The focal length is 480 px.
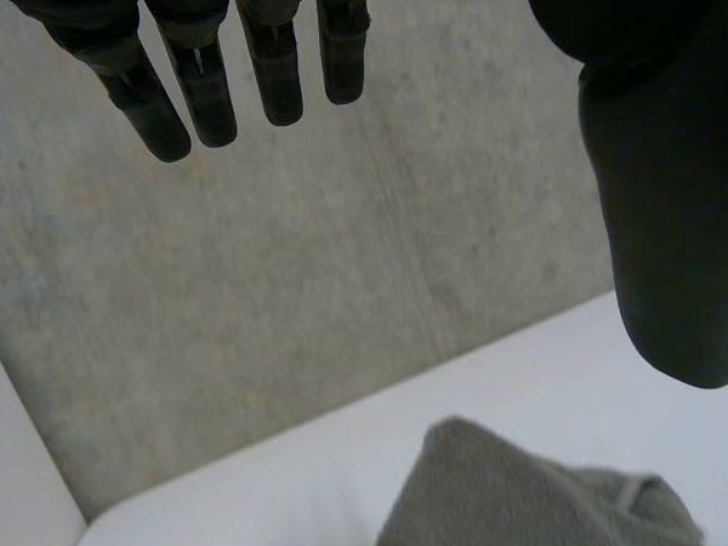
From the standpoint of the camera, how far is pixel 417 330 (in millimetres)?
733

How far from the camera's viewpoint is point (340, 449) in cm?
60.6

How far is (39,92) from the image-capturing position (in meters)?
0.583

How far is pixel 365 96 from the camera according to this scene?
67.1 centimetres

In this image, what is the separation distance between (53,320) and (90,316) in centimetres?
4.5

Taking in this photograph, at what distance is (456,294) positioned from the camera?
74.0cm

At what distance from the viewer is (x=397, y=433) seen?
59.5 centimetres

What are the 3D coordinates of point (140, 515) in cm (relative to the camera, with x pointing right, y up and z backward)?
(-29.3, -31.7, -61.1)

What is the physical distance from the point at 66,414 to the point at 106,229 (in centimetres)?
25.8

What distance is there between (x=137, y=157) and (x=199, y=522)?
46.2cm

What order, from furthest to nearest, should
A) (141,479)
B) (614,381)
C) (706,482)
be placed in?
1. (141,479)
2. (614,381)
3. (706,482)

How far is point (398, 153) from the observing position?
69.2cm

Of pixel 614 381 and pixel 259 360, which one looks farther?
pixel 259 360

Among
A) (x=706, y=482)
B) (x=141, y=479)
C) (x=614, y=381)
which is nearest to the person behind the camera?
(x=706, y=482)

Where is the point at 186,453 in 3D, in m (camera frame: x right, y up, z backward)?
(-0.256, -0.260, -0.676)

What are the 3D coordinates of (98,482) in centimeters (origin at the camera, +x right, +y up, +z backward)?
(-37.2, -29.4, -65.4)

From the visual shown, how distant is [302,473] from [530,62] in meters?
0.666

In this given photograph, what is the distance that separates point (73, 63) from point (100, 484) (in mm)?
564

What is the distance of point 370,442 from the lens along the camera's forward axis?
0.598 meters

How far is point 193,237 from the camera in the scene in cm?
64.4

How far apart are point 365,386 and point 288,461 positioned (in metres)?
0.164

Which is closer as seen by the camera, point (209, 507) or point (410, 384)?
point (209, 507)

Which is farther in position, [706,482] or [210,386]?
[210,386]
